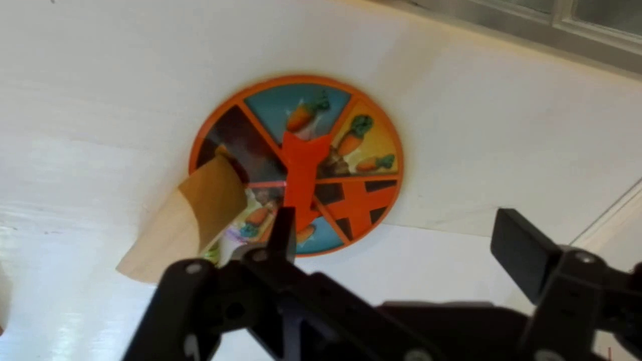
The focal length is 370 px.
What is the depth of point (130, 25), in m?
0.127
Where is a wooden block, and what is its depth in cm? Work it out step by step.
Pixel: (215, 200)
Edge pixels: (138, 281), (235, 170)
Span in pixels = √((235 - 138)² + (281 - 170)²) = 147 px
Physical span ≈ 6.3 cm
Distance from the camera = focal length × physical span / span in pixels = 370 × 6.3 / 147 = 15.9 cm
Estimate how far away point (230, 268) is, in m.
0.117
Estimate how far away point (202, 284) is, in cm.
10.0
